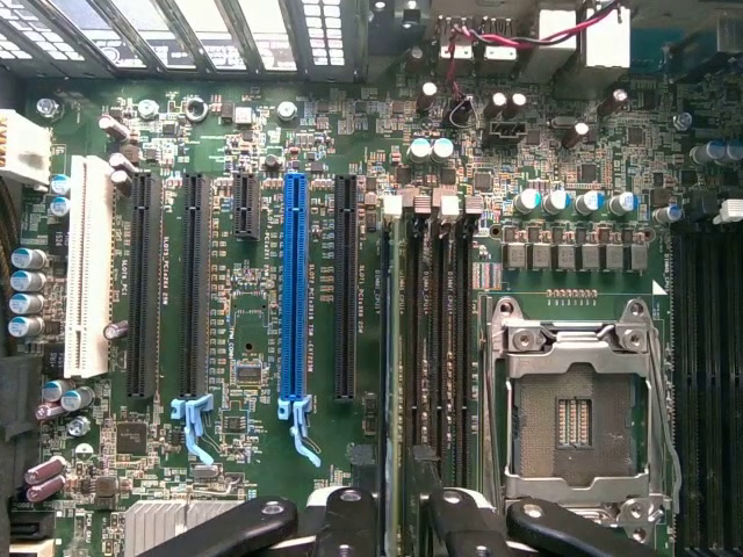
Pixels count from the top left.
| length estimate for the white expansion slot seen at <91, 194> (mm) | 85 |
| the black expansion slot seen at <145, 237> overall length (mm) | 88 |
